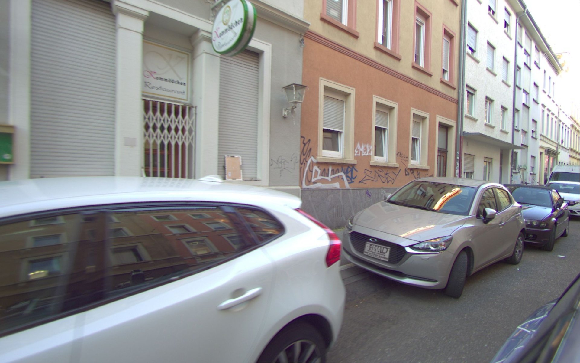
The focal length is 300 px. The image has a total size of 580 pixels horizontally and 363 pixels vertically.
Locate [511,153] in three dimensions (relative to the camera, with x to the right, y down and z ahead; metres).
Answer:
(13.75, -1.44, 18.27)

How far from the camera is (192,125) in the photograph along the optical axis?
18.3 feet

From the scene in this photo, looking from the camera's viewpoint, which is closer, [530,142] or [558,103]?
[530,142]

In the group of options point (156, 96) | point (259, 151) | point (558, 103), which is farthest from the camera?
point (558, 103)

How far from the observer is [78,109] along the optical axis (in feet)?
14.1

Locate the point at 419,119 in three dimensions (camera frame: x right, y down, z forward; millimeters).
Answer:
(4905, -2079, 11007)

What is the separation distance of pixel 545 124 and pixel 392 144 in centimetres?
2302

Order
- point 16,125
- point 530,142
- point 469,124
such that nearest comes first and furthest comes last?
point 16,125 < point 469,124 < point 530,142

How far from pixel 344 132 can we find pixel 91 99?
5.82 metres

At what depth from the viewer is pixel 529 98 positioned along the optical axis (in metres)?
21.4

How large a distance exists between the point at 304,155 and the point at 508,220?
397cm

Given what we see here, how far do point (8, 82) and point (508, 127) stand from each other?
22148mm

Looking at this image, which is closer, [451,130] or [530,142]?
[451,130]

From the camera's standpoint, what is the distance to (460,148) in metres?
12.7

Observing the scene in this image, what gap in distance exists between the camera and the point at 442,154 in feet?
40.3

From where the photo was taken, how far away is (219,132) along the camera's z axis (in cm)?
573

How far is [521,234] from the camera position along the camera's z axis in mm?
5434

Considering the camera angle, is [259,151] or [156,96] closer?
[156,96]

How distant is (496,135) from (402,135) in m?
7.16

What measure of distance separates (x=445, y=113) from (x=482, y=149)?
15.4ft

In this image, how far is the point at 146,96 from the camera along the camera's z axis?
16.8ft

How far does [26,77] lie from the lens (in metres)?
3.80

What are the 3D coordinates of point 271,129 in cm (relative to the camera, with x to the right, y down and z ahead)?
(-31, -98, 634)
